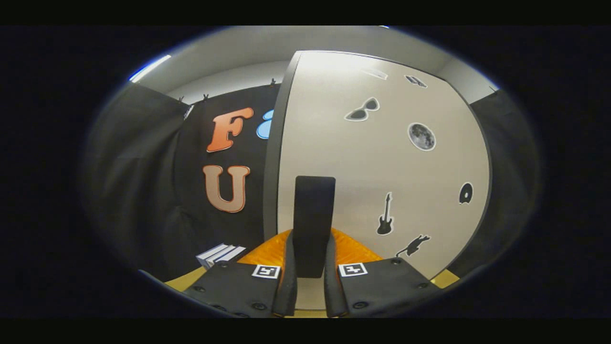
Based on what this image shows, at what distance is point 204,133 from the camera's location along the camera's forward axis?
86.4 cm

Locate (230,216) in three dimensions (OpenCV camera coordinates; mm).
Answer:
(-444, 251, 789)

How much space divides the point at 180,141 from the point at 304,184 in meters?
1.28

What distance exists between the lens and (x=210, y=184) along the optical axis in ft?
2.69

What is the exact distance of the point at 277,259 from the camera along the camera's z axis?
0.09m

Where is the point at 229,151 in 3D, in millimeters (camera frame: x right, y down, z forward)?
(-459, -177, 818)

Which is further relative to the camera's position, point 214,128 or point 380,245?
point 214,128

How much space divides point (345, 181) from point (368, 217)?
5.9 cm

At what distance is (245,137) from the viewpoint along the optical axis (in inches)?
31.93

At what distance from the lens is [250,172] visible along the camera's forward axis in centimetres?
78.4

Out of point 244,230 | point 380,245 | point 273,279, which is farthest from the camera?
point 244,230

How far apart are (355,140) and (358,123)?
0.090 feet

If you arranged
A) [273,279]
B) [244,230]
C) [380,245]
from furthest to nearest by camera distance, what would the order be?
[244,230]
[380,245]
[273,279]

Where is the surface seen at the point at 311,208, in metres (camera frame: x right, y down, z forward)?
(0.002, 0.027, 0.120)

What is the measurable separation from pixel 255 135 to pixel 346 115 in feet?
2.41

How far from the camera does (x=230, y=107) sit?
861 mm

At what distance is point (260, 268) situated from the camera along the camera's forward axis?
71 mm

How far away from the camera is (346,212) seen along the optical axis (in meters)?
0.18

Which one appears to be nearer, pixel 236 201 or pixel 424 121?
pixel 424 121

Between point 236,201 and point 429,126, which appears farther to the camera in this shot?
point 236,201

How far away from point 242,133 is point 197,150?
38.8cm

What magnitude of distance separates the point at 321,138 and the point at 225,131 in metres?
0.89

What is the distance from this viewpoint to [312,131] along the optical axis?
0.609 ft
